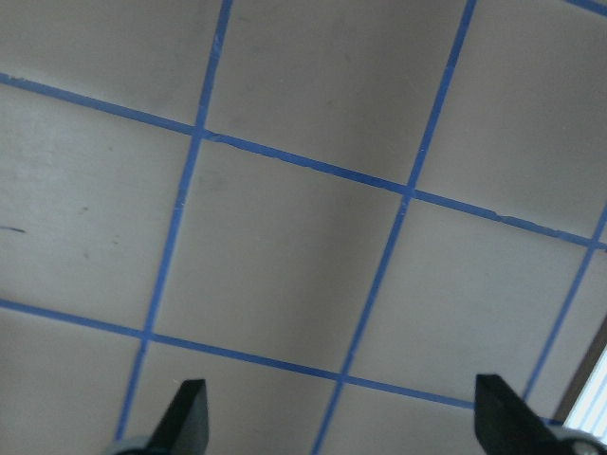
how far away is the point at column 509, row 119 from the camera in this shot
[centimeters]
48.3 cm from the camera.
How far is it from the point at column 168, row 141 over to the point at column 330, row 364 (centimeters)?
Best guess: 31.7 cm.
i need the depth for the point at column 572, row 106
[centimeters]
Roughly 48.5 cm.
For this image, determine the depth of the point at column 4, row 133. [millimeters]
Somewhere near 447 mm.
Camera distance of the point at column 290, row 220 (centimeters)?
About 49.0 cm from the camera.
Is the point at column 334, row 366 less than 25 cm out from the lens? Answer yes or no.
no
